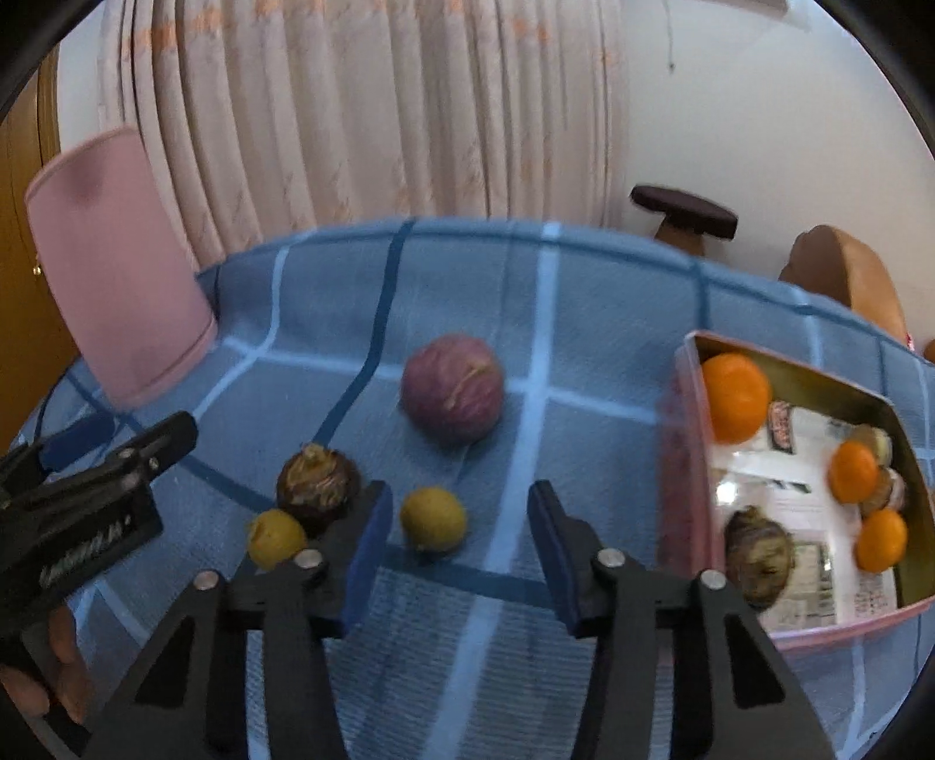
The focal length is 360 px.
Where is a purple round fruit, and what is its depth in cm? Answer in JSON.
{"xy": [453, 381], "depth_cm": 14.4}
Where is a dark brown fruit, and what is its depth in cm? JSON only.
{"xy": [316, 486], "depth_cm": 13.8}
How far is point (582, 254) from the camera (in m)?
0.206
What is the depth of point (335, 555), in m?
0.077
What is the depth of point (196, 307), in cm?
25.0
